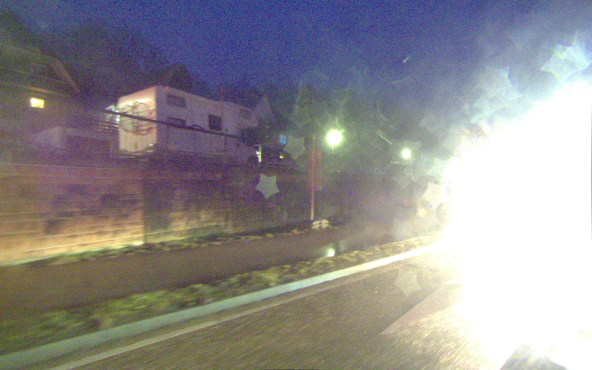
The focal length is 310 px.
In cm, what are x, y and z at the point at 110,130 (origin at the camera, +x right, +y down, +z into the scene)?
(-395, -107, 664)

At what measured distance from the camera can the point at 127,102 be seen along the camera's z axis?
10.8m

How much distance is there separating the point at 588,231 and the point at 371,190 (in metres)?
12.4

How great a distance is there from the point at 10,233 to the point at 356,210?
16276 millimetres

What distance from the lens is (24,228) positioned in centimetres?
514

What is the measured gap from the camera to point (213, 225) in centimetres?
877

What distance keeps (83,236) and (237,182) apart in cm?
469

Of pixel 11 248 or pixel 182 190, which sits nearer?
pixel 11 248

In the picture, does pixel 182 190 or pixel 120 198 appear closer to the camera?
pixel 120 198

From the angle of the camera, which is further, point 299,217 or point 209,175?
point 299,217

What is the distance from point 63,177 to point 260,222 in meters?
5.98

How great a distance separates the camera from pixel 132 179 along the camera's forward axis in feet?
22.4

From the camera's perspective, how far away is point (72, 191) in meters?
5.79

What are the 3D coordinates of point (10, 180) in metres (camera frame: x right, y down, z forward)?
(-4.62, -0.01, 5.03)

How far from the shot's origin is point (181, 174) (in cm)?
803

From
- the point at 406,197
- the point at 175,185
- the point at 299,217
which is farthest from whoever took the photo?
the point at 406,197

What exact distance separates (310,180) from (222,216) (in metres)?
2.90

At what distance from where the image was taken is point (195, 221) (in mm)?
8232

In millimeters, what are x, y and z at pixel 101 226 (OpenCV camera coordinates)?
(-3856, 868, 6198)

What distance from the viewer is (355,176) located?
1931 centimetres

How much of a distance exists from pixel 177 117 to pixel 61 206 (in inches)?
221

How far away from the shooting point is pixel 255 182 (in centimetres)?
1057

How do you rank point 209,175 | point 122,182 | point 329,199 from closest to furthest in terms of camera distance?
point 122,182
point 209,175
point 329,199
